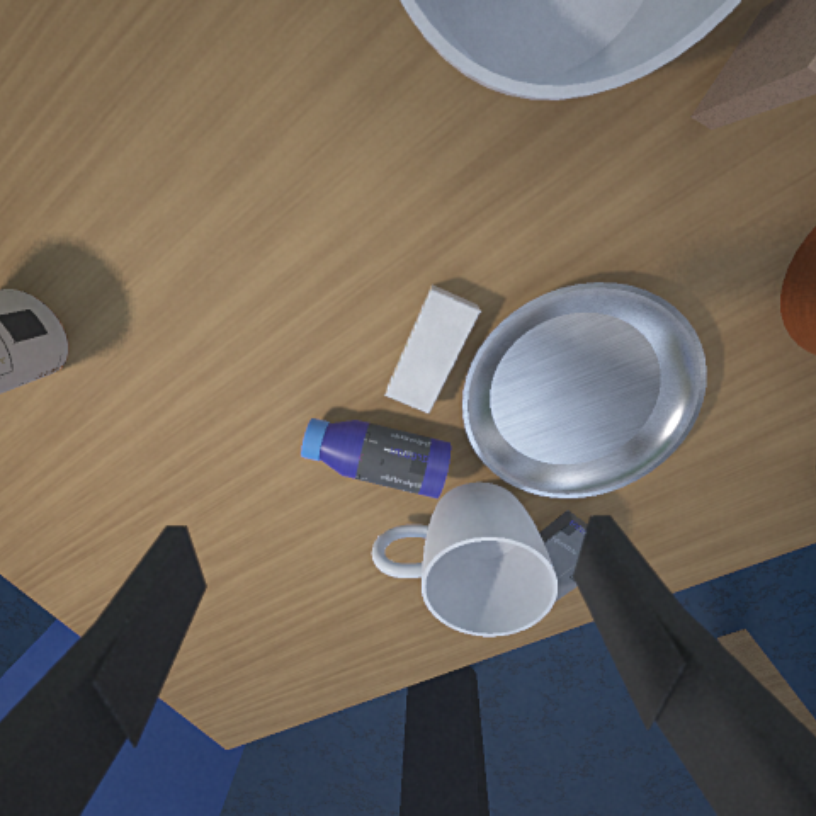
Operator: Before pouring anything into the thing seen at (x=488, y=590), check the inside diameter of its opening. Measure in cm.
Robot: Approximately 8.6 cm
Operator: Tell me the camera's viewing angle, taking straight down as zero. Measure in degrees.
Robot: Approximately 24 deg
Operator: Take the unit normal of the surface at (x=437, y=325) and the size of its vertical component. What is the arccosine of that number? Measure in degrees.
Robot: Approximately 0 deg
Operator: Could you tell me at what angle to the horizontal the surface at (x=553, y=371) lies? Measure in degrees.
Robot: Approximately 0 deg
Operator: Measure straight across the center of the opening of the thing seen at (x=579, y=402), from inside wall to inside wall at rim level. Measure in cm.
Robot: Approximately 15.0 cm
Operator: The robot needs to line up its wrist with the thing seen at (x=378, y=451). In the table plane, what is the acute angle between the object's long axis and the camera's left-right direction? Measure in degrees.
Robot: Approximately 13 deg
